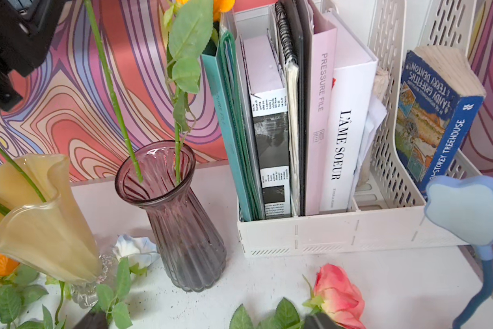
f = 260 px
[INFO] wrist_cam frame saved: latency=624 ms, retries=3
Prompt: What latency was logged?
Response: The logged latency was 624 ms.

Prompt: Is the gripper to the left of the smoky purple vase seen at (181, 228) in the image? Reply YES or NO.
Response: NO

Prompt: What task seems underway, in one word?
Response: Flower-arranging

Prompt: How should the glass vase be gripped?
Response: Gently, around its body

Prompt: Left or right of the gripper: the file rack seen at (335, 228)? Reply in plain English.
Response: Right, that's it.

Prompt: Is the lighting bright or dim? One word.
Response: Bright

